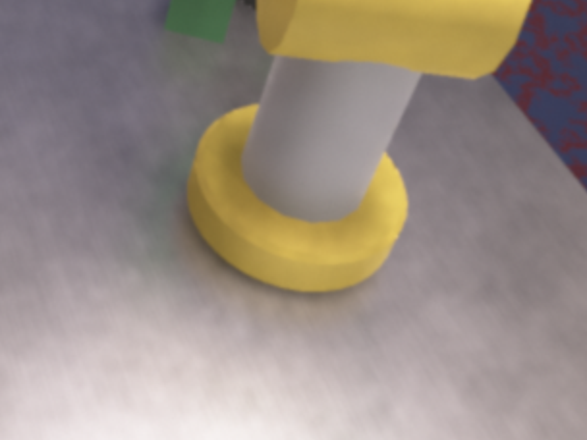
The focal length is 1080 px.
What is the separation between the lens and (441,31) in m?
0.55

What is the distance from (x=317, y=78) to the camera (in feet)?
1.94

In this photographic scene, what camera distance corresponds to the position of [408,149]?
2.588 feet

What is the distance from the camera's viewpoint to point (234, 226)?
2.140 ft

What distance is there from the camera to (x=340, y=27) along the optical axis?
538 mm

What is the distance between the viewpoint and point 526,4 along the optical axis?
1.793ft
